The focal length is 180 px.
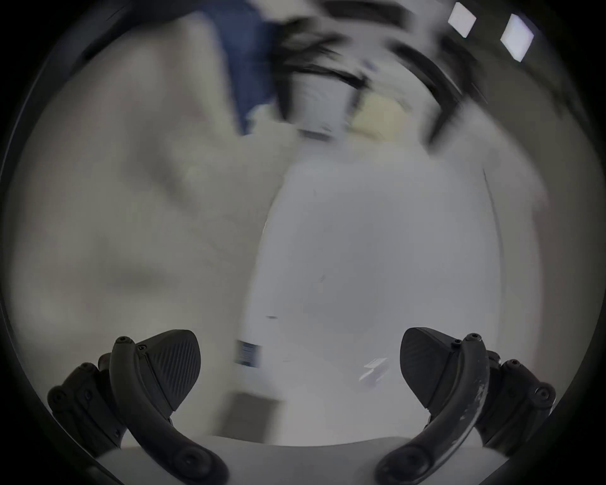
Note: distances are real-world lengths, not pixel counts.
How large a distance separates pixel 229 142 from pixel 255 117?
8.22 inches

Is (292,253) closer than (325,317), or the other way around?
(325,317)

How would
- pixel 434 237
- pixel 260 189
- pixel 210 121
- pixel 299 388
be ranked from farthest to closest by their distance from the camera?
pixel 434 237, pixel 299 388, pixel 260 189, pixel 210 121

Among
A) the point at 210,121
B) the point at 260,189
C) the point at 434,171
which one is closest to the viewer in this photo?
the point at 210,121

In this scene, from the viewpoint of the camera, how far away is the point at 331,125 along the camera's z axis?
1.32m

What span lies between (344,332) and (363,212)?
0.89 m

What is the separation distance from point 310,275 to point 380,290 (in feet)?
1.67

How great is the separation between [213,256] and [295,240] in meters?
0.76

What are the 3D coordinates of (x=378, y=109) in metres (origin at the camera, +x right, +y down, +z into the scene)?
(0.680, -1.205, 1.233)

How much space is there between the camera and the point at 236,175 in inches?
23.44

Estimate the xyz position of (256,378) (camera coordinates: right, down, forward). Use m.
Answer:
(-0.330, 0.960, 1.010)

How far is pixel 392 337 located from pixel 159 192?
1.44 meters

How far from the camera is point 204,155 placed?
1.280 ft

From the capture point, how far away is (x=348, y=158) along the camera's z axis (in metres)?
1.47

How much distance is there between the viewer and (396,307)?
1.12m

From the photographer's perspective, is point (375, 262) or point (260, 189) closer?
point (260, 189)

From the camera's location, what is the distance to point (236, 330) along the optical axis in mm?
813

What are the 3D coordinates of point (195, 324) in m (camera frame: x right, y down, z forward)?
(-0.331, 0.248, 0.448)

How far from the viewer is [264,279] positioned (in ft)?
3.91

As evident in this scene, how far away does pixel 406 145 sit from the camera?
1551 mm

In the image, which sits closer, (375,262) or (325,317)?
(325,317)

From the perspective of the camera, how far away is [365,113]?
52.02 inches

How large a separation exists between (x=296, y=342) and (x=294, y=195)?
3.525 feet
